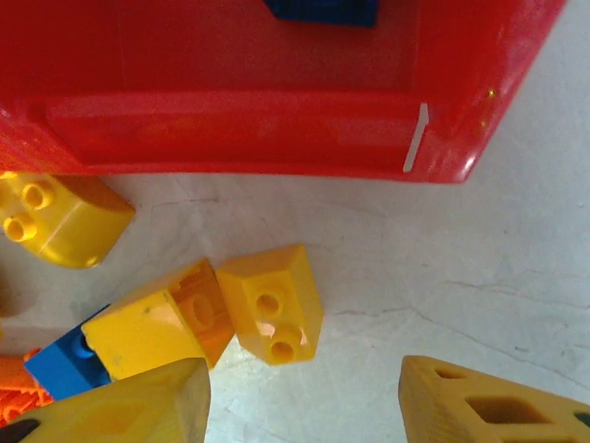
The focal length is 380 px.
### If the gripper moved left, as seen from its wrist camera, would that carry it toward the blue brick at (63, 364)?
yes

### In the camera image, if the gripper moves a little to the left, is it moving away from or toward the bigger yellow brick at (156, 325)?
toward

### From which side of the photo should a sideways-moving cover start so that the small yellow brick at (273, 303) stays visible longer than the bigger yellow brick at (156, 325), right or left?
left

### Would the blue brick at (63, 364) have to shift left in the image to move horizontally toward the small yellow brick at (273, 303)?
no

